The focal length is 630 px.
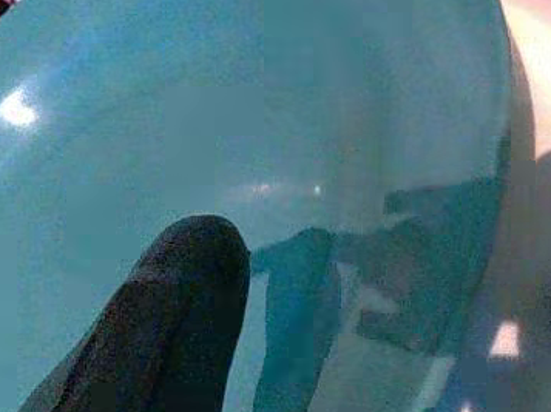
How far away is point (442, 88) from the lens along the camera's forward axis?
10.3 centimetres

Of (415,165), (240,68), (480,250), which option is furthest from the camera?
(240,68)

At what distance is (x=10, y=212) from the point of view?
21.0 cm

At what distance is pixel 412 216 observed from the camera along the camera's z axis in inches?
3.91

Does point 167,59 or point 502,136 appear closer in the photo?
point 502,136

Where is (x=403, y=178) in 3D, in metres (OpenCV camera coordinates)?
(0.022, -0.005, 0.107)

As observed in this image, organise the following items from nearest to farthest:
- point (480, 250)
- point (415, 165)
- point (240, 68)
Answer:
point (480, 250)
point (415, 165)
point (240, 68)

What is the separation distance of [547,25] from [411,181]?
0.139 ft

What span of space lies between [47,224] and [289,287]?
0.101 metres

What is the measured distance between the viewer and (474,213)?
8.4 centimetres

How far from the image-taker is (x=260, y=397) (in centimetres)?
11.3

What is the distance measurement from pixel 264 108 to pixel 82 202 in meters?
0.068

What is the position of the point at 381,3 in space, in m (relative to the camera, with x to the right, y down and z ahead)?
(0.022, -0.041, 0.125)

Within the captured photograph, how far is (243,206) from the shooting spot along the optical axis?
5.80 inches

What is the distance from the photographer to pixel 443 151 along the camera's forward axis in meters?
0.098

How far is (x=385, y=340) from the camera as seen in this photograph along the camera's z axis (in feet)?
0.289

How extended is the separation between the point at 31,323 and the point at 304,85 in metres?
0.097

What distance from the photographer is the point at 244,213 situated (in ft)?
0.478

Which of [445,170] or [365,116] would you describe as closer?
[445,170]

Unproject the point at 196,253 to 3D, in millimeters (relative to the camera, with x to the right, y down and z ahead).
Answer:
(-11, 7, 89)

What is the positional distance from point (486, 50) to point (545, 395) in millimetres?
54

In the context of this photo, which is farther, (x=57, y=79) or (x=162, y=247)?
(x=57, y=79)

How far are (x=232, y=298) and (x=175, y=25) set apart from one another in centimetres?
11.8
